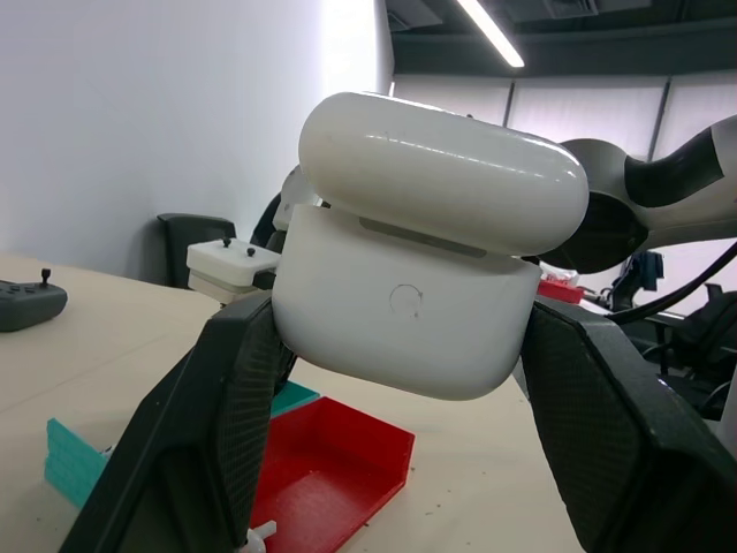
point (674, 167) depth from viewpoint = 28.7 centimeters
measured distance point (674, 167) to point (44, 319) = 66.3 centimeters
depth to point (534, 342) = 9.2 centimeters
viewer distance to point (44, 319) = 55.7 centimeters
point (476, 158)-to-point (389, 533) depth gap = 21.0 centimeters
